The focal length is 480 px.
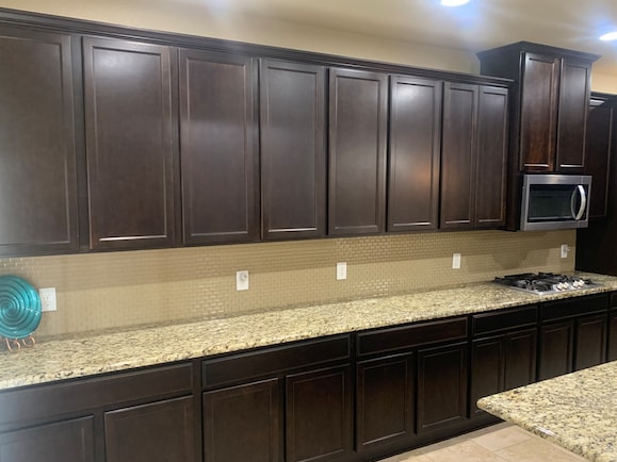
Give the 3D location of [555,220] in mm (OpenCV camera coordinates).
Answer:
(1982, -81, 3823)

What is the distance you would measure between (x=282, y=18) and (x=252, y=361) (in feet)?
6.80

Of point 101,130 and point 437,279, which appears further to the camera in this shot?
point 437,279

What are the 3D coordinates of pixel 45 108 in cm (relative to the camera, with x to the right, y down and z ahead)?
(-120, -56, 220)

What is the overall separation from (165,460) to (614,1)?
344 centimetres

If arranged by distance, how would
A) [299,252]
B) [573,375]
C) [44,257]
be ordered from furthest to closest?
[299,252] → [44,257] → [573,375]

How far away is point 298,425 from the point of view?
8.72 feet

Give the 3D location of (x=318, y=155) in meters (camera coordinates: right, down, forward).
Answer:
(0.06, -0.45, 2.90)

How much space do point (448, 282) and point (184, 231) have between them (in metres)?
2.27

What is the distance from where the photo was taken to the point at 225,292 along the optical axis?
302cm

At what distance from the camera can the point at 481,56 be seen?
3.83 m

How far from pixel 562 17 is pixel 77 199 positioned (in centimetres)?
302

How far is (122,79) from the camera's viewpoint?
2.35m

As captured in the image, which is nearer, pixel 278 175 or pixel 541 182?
pixel 278 175

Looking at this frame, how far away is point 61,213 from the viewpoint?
7.44 feet

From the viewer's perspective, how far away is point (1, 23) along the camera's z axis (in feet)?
6.91

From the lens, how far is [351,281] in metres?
3.45

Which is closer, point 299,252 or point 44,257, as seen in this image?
point 44,257

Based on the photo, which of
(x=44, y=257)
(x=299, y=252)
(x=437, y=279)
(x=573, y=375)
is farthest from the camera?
(x=437, y=279)

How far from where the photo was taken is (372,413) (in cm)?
290

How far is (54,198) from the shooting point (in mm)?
2250

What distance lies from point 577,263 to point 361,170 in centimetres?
286

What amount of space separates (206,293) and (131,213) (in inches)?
30.0
